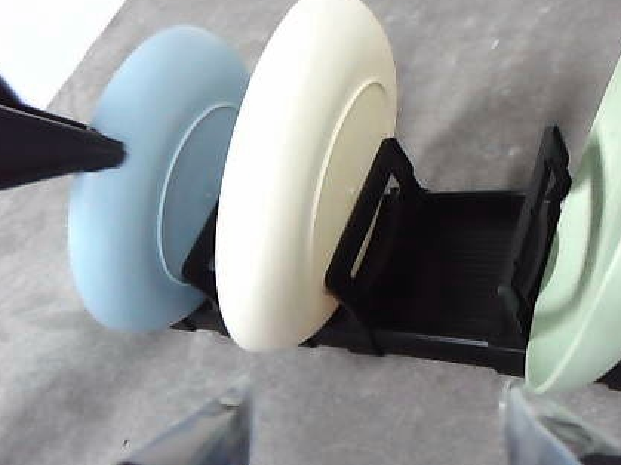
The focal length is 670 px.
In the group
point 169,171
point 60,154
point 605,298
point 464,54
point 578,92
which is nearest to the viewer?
point 605,298

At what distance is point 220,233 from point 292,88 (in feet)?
0.224

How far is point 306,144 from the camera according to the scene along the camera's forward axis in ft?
0.963

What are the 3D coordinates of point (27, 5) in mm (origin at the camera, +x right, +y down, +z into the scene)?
(-384, -310, 986)

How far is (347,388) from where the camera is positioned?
0.403 m

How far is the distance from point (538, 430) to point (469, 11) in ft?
1.693

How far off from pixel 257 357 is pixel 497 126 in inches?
9.17

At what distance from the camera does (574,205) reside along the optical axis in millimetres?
365

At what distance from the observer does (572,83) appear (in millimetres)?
449

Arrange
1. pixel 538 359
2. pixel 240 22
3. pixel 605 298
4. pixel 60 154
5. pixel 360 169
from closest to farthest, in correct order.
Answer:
pixel 605 298 → pixel 538 359 → pixel 60 154 → pixel 360 169 → pixel 240 22

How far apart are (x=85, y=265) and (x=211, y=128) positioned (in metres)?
0.118

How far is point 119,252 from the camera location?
1.273 ft

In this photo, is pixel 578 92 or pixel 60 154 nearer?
pixel 60 154

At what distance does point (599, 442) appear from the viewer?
10.0 cm

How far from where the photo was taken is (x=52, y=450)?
0.521m

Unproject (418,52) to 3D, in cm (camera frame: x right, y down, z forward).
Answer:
(9.1, -15.2, 56.7)

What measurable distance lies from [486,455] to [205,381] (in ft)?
0.719

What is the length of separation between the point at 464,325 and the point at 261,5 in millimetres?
526

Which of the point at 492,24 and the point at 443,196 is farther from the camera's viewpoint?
the point at 492,24

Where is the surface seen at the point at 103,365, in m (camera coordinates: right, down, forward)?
(-0.165, 0.107, 0.552)

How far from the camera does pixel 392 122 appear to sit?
1.331ft

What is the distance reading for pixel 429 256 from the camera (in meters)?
0.424

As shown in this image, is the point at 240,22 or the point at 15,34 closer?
the point at 240,22
